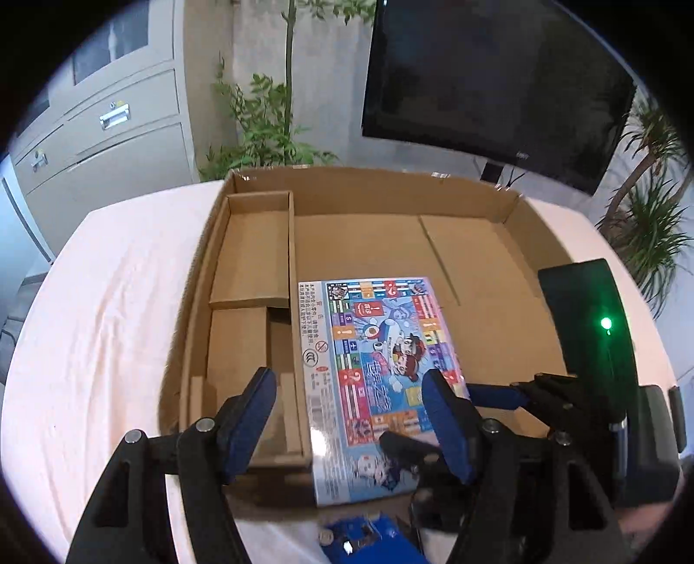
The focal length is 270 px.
Operator: what depth is the large open cardboard box at column 477, row 243 at
[cm]
Robot: 36.4
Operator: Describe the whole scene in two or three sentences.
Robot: A large open cardboard box sits on a table covered with a pale cloth, with a colourful, cartoon-printed flat package inside it. Dark gripper fingers reach in from the bottom of the view, and another dark device with a green light is at the right. Behind the table are a pale cabinet with drawers, green plants and a large black screen.
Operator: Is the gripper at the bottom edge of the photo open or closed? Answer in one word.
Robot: Open
Operator: Check which of point column 377, row 465 and the colourful board game box at column 373, row 352 is farther from the camera.
Robot: colourful board game box at column 373, row 352
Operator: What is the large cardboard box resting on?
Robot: A table with a pale cloth
